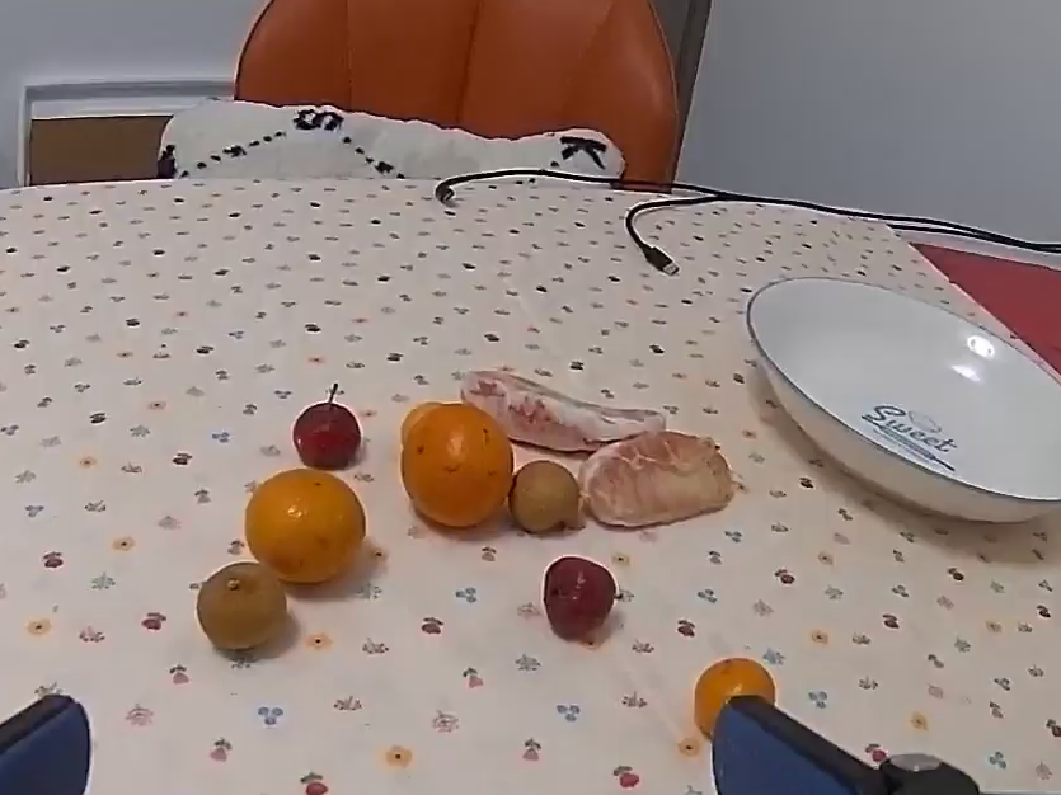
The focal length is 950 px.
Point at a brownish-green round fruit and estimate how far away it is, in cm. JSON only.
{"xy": [242, 603], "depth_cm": 27.5}
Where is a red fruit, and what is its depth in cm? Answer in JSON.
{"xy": [581, 592], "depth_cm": 29.7}
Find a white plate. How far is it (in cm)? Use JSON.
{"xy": [940, 414], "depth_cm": 45.0}
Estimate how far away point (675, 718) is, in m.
0.280
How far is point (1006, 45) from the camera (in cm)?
100.9
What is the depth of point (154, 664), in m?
0.276
